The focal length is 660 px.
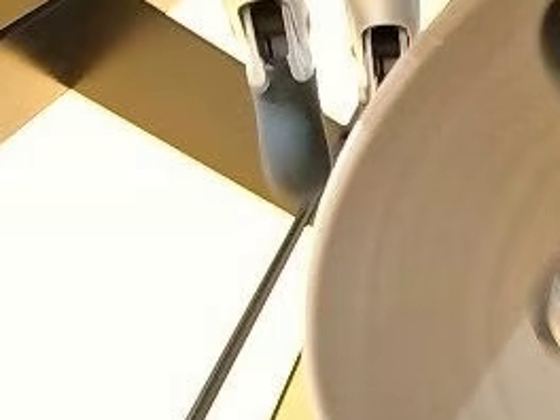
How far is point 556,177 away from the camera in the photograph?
4.61 inches

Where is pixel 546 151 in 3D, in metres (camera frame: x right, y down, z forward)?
(0.049, -0.011, 0.115)

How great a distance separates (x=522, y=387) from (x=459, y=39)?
0.290 feet

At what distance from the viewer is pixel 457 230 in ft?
0.403

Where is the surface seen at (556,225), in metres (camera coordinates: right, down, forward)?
(0.055, 0.003, 0.124)

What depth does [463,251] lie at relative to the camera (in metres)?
0.126

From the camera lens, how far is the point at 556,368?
0.144 meters

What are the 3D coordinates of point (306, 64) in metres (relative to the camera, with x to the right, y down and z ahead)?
(0.006, -0.032, 0.146)

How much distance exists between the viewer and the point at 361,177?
109mm

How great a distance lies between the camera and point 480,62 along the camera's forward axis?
100mm

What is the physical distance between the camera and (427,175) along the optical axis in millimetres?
113

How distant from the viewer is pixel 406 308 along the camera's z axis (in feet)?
0.423

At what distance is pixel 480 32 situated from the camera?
9.6cm
